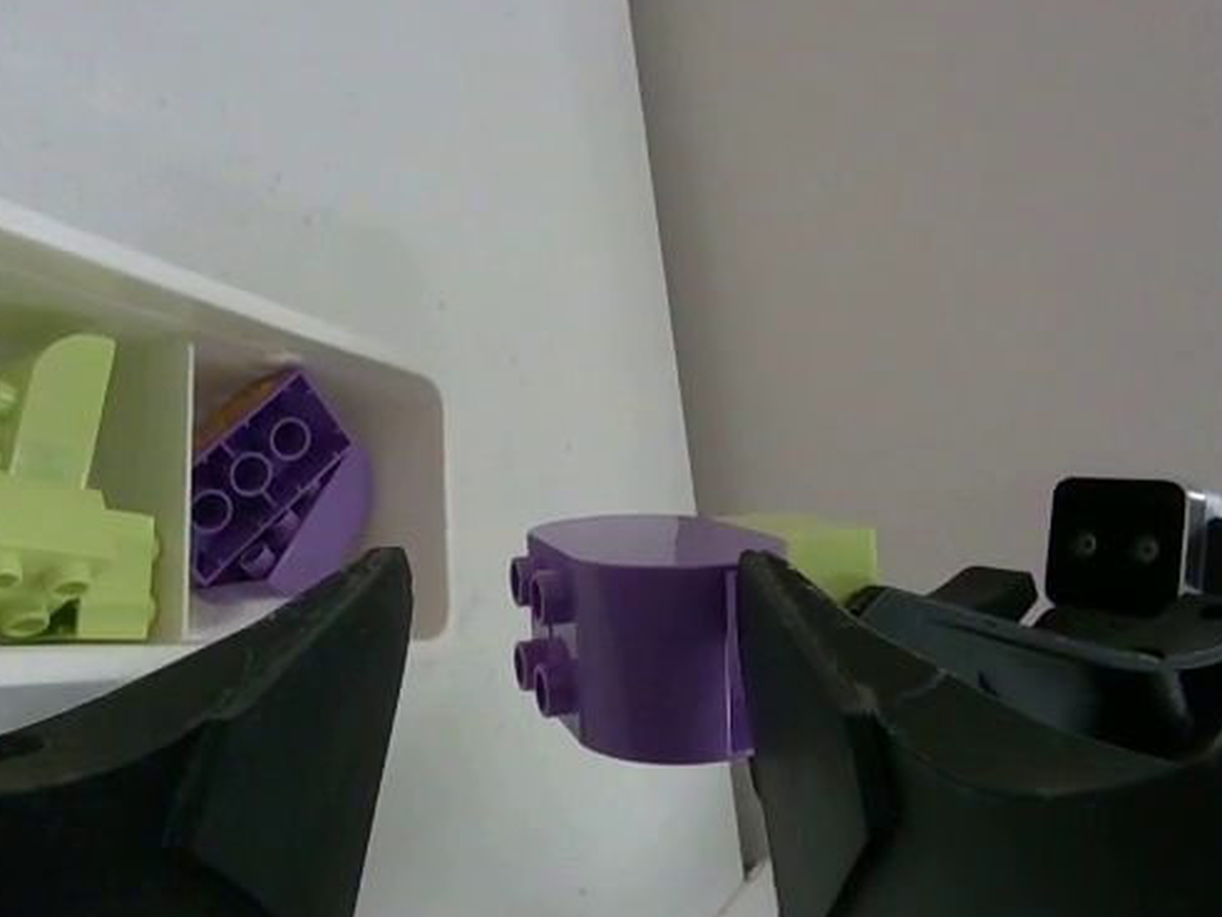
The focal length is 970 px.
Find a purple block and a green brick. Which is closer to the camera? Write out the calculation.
Purple block: at (274, 443), depth ≈ 30.3 cm
Green brick: at (3, 547), depth ≈ 19.6 cm
Depths: 19.6 < 30.3
Answer: green brick
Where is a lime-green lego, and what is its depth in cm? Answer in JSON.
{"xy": [26, 418], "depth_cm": 22.1}
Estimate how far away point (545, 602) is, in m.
0.16
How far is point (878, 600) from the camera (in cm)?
17.4
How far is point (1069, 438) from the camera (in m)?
0.63
